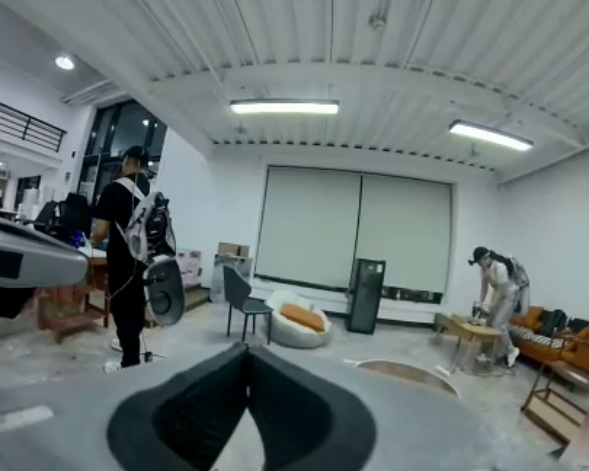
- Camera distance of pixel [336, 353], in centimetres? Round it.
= 234
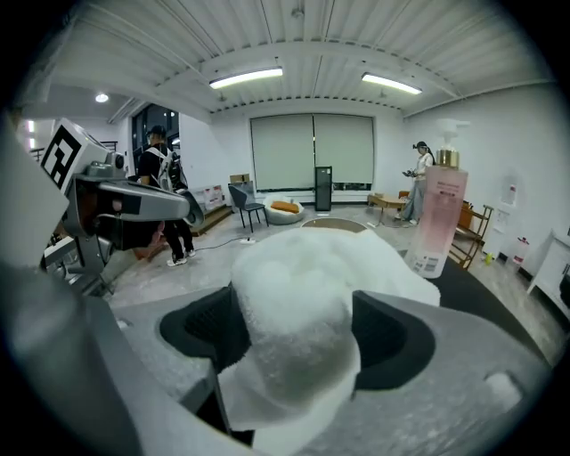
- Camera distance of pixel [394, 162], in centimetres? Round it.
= 321
